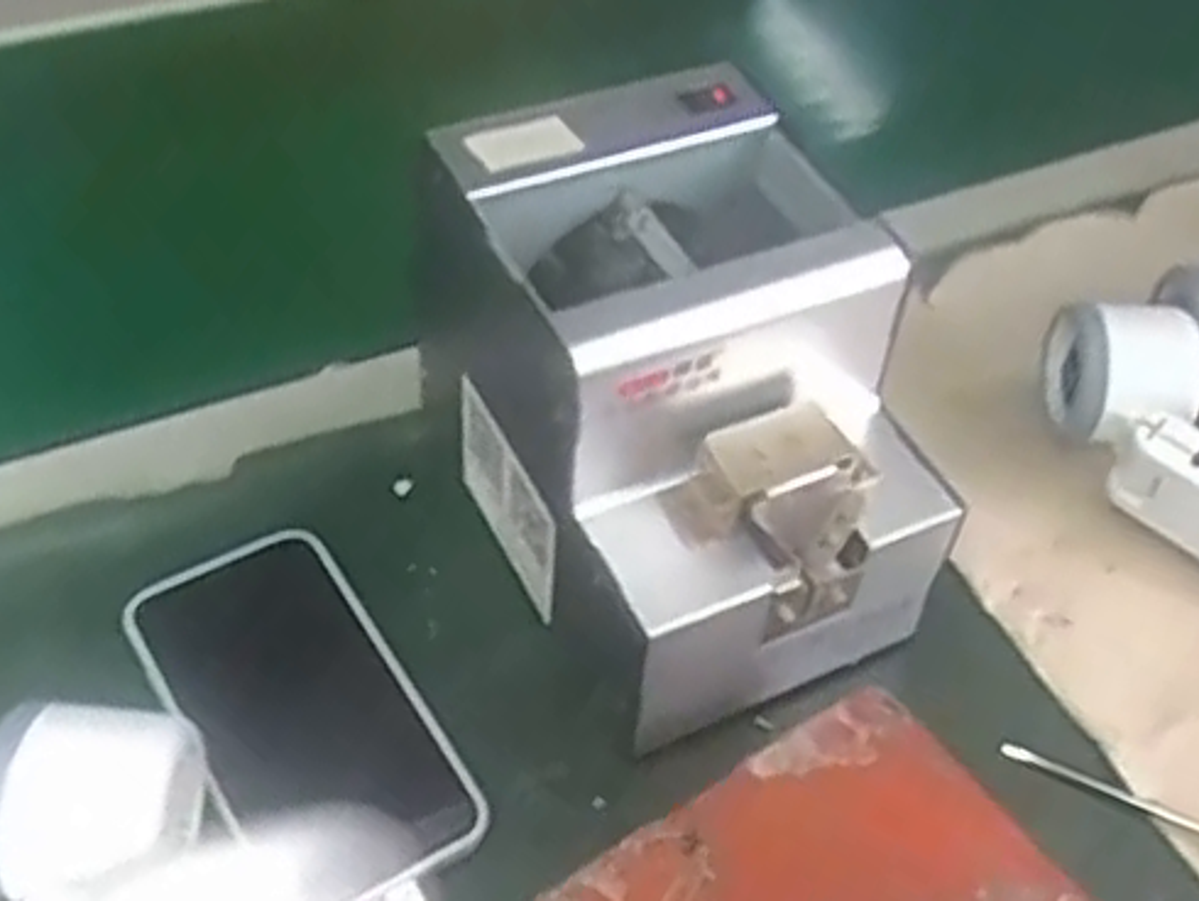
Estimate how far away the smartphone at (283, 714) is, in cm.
48.3
